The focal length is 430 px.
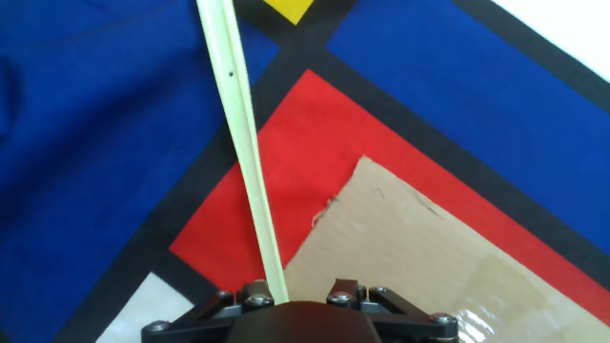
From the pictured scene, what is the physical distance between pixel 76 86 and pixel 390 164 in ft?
0.780

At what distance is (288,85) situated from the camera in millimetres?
326

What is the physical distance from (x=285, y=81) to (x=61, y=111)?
0.543ft

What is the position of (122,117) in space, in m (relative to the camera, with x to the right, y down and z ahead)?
(-0.139, -0.038, 0.325)

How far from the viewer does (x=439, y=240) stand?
1.012 feet

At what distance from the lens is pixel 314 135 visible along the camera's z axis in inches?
12.66

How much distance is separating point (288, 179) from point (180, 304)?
11.9 centimetres

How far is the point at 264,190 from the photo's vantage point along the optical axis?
1.032ft

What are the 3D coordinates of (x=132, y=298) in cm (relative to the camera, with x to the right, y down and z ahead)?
(-12.7, 9.5, 31.4)

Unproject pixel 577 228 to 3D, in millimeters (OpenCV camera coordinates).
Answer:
(192, 43, 308)

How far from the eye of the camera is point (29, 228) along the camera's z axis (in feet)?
1.051

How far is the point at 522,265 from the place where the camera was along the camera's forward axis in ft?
1.006

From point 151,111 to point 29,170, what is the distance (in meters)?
0.097

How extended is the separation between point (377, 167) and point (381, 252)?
61 millimetres

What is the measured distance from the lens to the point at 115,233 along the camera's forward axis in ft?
1.045

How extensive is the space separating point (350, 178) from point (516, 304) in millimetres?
144

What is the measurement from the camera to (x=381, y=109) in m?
0.321

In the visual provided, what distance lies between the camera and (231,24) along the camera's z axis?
0.315 m
